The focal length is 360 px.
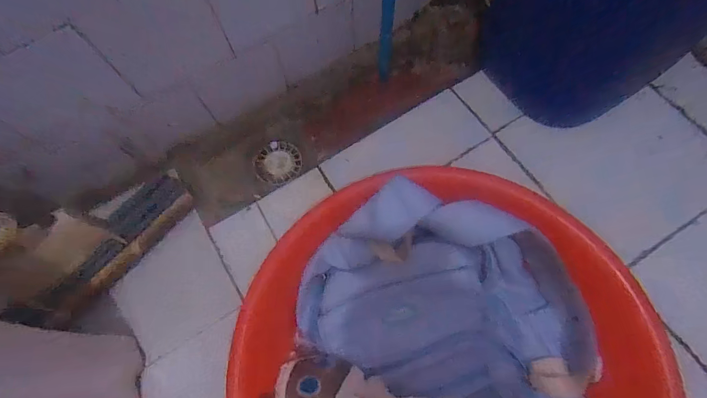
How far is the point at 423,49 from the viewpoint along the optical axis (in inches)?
29.05

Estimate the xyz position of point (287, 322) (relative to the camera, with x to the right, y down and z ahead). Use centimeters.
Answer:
(-8.8, 16.3, 47.5)

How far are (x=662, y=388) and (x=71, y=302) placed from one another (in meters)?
0.777

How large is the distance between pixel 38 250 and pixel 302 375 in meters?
0.406

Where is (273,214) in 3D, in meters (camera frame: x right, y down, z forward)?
(-0.145, 0.027, 0.654)

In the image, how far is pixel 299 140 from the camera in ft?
2.402

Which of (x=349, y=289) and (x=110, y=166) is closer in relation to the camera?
(x=349, y=289)

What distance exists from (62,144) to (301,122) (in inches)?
15.38

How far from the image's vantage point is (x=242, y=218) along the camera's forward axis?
0.653 m

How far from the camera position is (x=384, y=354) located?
50.8 centimetres

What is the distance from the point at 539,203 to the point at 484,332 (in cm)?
18.9

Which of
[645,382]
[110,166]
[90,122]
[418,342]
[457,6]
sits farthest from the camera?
[457,6]

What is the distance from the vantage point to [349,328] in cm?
51.6

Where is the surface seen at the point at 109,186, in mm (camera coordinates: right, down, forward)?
(-432, -22, 637)

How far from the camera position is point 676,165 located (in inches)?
25.78

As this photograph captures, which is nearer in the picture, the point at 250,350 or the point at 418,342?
the point at 250,350

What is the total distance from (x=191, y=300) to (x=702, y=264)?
0.887 m

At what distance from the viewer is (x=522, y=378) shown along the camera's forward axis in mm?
461

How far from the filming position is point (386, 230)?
1.479 feet

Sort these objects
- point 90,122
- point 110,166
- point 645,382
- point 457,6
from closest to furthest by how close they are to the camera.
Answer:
point 645,382
point 90,122
point 110,166
point 457,6

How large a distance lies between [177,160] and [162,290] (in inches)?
9.13

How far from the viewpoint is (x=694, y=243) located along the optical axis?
0.637 metres

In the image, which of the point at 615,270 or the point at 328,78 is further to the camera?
the point at 328,78
